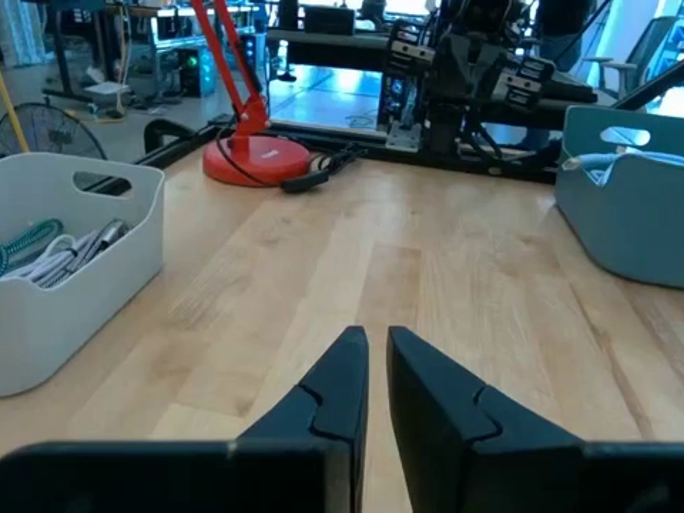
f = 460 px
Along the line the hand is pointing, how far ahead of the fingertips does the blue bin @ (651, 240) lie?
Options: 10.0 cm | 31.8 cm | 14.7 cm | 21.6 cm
31.8 cm
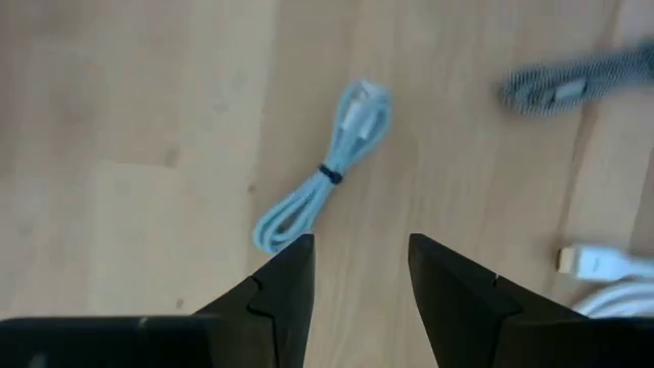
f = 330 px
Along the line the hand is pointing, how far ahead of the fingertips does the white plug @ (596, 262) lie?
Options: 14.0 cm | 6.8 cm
6.8 cm
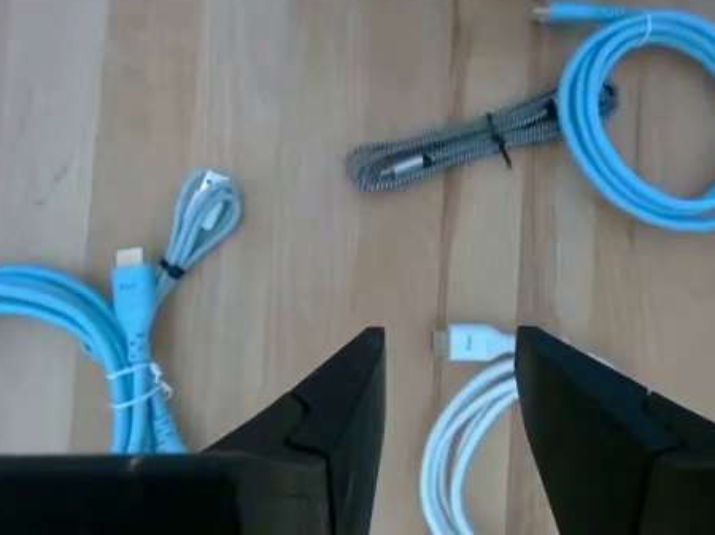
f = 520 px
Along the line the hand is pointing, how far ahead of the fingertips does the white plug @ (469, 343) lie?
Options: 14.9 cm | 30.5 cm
14.9 cm
